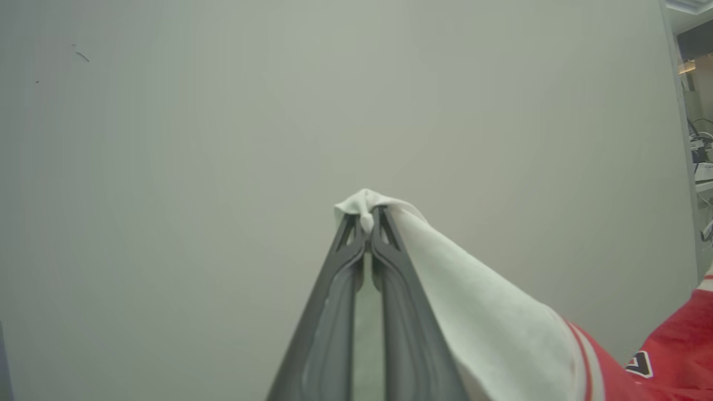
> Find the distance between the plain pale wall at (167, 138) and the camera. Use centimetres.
Somewhere near 34.2 centimetres.
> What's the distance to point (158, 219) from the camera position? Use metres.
Point (158, 219) sits about 0.333 metres away.
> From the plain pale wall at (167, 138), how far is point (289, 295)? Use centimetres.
Looks like 25.6 centimetres.
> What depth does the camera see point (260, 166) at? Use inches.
14.1 inches.
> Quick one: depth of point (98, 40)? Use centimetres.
33.5 centimetres, roughly.
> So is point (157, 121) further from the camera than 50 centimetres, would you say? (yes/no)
no
